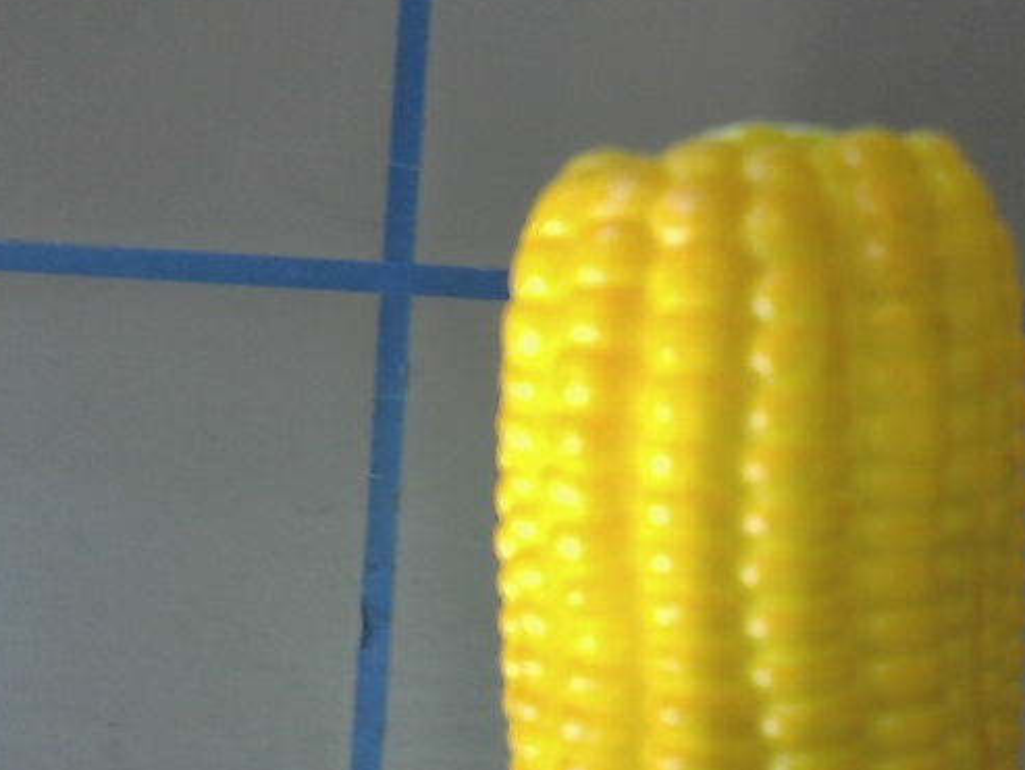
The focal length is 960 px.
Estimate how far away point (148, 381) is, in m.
0.30
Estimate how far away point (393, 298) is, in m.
0.30
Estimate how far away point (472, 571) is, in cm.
30.3
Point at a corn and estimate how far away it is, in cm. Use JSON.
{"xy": [761, 423], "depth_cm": 8.4}
